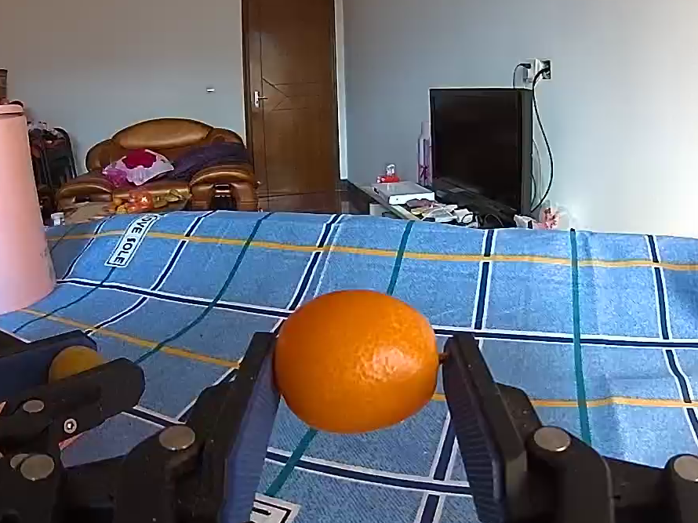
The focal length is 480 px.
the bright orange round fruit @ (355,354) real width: 3.8cm
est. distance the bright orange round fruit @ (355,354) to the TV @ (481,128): 180.2cm
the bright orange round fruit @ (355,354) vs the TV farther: the TV
